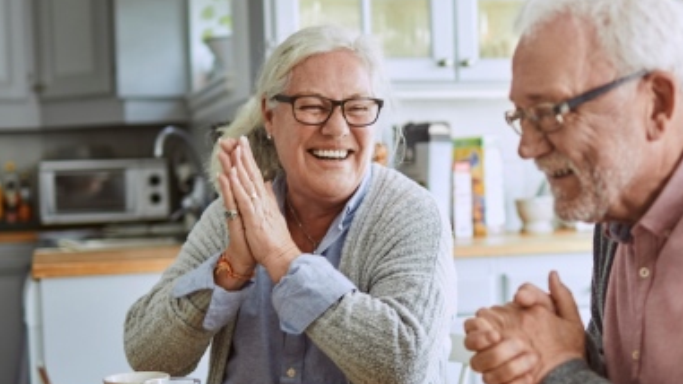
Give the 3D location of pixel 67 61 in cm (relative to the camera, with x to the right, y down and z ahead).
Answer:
(-128, -61, 578)

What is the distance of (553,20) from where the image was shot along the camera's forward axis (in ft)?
4.47

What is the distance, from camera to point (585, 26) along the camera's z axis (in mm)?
1339

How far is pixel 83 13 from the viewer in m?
5.75

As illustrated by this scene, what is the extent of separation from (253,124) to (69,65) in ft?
12.1

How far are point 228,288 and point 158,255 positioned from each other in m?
1.56

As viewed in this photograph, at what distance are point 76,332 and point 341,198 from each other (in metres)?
1.56

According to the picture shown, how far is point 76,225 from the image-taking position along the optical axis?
231 inches

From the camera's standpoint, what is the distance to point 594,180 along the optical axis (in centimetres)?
137

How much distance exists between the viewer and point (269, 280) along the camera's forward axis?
81.8 inches

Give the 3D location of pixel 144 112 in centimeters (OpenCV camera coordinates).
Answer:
(-92, -37, 570)

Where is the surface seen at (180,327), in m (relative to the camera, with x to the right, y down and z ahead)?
(-0.27, 0.23, 2.03)

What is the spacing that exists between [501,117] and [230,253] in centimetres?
232

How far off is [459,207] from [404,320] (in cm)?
206

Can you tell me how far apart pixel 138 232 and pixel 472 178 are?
2.00m

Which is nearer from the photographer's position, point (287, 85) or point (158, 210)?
point (287, 85)

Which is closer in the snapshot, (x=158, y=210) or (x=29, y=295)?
(x=29, y=295)

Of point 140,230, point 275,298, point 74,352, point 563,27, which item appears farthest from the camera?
point 140,230

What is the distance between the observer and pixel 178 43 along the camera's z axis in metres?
5.66

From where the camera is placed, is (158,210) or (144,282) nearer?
(144,282)

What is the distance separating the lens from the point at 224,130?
98.0 inches

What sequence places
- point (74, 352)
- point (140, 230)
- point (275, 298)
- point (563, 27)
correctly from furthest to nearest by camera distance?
point (140, 230) > point (74, 352) > point (275, 298) > point (563, 27)

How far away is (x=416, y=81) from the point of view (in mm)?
3895
